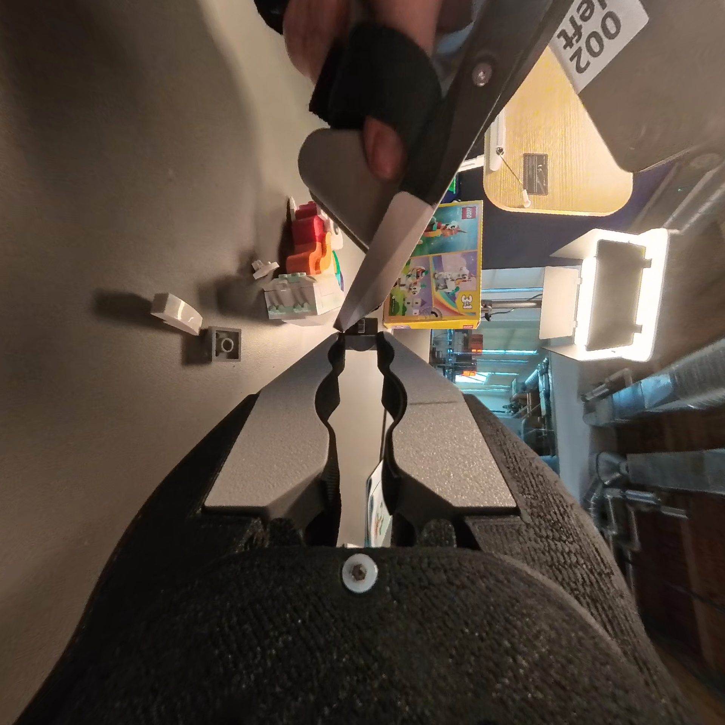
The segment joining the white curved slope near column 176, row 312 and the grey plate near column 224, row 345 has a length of 3.3 cm.
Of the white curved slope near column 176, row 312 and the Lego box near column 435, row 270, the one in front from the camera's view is the white curved slope.
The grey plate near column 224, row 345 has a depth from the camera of 14.3 cm.
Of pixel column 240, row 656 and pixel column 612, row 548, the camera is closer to pixel column 240, row 656.
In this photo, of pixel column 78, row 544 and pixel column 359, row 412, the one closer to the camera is pixel column 78, row 544.
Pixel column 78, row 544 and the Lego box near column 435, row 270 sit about 46.1 cm from each other.
